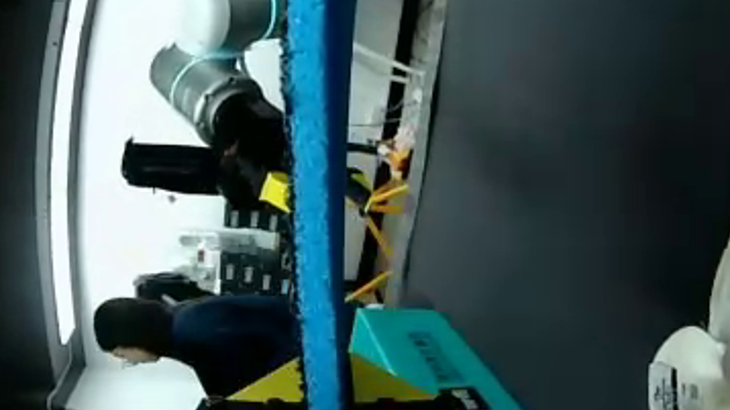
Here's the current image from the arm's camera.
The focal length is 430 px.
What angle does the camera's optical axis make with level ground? 16°
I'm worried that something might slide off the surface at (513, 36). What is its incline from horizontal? 0°
